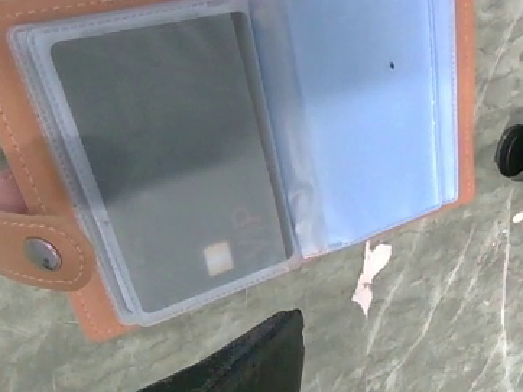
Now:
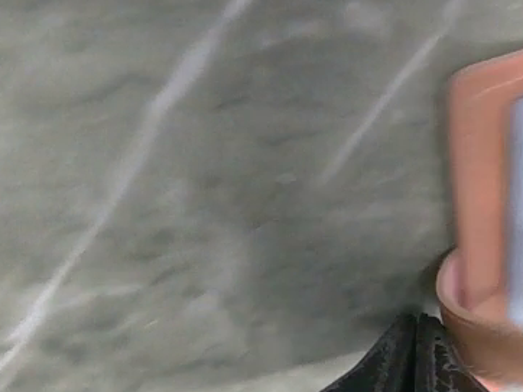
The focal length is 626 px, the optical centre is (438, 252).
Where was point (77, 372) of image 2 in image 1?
out of view
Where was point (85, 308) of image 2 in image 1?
out of view
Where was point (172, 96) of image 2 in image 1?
out of view
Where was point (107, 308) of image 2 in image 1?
out of view
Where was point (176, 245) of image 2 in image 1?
out of view
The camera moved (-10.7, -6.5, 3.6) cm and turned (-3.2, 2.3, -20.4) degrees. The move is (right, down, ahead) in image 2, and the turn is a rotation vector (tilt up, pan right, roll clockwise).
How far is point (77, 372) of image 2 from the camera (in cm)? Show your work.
In image 1: out of view, so can't triangulate
Depth by eye ≈ 11.7 cm
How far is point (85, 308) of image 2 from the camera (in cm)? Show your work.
In image 1: out of view, so can't triangulate
Depth by eye ≈ 10.9 cm
